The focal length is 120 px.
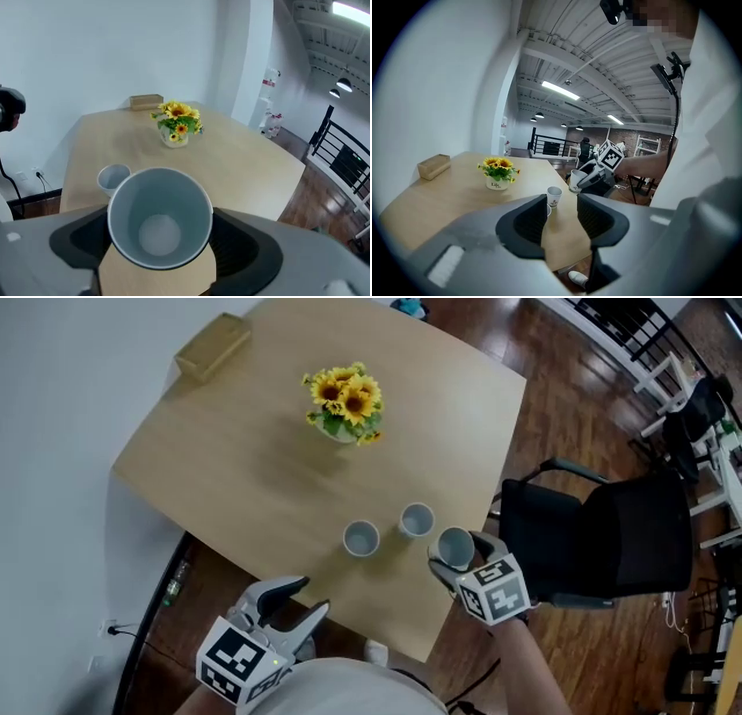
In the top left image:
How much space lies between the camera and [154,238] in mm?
101

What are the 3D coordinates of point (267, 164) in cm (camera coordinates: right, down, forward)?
(36.8, 7.1, 50.0)

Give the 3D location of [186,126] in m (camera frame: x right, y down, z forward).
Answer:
(0.004, -0.064, 0.357)

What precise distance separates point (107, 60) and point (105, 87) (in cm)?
17.8

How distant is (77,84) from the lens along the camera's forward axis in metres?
0.532

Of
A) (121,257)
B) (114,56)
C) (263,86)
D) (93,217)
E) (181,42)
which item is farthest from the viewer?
(263,86)

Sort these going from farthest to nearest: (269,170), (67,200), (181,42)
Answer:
(181,42) > (269,170) > (67,200)

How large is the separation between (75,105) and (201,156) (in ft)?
2.837

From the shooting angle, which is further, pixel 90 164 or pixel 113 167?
pixel 90 164

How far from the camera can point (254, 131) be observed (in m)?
0.758

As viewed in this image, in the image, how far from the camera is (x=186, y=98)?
109.6 centimetres

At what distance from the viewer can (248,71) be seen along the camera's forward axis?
1.008m

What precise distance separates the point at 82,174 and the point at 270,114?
99.39 inches

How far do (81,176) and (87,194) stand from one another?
0.077m

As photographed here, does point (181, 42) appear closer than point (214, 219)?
No

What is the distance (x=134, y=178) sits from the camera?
87 mm

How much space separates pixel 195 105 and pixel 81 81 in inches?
34.96

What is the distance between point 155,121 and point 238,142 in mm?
458

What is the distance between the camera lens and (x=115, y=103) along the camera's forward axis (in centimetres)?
75.7

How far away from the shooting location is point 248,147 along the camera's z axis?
0.582 metres

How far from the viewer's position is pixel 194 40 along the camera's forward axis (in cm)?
81.2

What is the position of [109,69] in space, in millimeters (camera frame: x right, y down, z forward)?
(-476, -531, 605)
